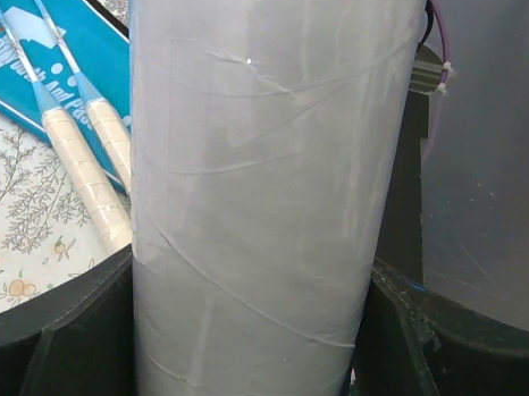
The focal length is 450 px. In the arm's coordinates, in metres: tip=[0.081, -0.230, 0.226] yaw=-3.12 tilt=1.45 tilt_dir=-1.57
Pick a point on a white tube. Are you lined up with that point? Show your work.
White tube: pixel (276, 26)
Going straight down, the gripper lands at: (246, 249)
Error right in the picture ~ -0.005 m (as if seen from straight overhead; perspective puts the point's pixel right of the landing spot)
Error up in the picture ~ -0.005 m (as if seen from straight overhead; perspective puts the point's pixel above the landing spot)
Picture right, in the arm's axes = (cos(yaw), sin(yaw)) = (cos(-3.12), sin(-3.12)) = (-1.000, -0.022)
Picture up, in the arm's axes = (-sin(yaw), cos(yaw)) = (0.022, -1.000)
Move = error right * picture right + error up * picture up = -0.005 * (-1.000, -0.022) + (-0.005) * (0.022, -1.000) = (0.005, 0.005) m
New position = tip + move = (0.081, -0.230) + (0.005, 0.005) = (0.086, -0.225) m
Distance to move = sqrt(0.005**2 + 0.005**2) = 0.007 m
Lined up (within 0.02 m)? 0.007 < 0.02, so yes
